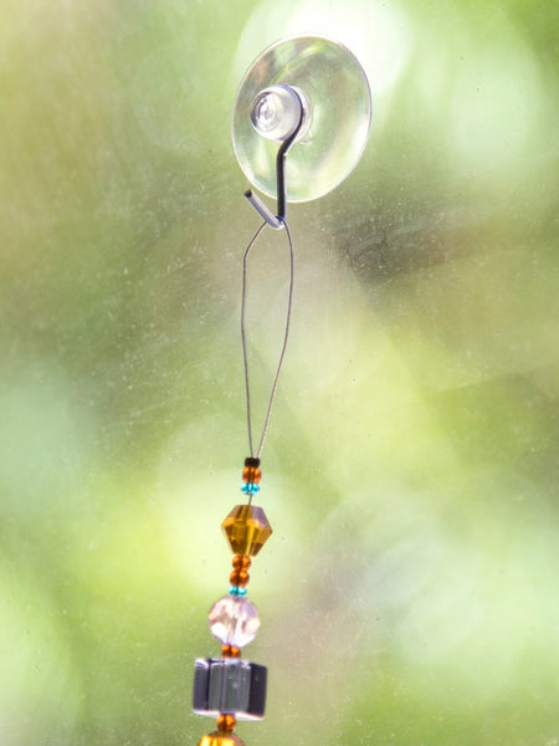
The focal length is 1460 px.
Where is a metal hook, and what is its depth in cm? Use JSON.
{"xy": [280, 177], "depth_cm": 34.9}
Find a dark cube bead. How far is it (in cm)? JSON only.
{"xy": [229, 688], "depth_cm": 31.6}
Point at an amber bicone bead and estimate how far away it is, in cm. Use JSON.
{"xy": [246, 530], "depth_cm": 33.0}
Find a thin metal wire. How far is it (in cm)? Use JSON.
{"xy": [244, 342], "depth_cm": 35.9}
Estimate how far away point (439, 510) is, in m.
0.35
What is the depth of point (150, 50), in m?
0.42
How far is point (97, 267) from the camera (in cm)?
41.8
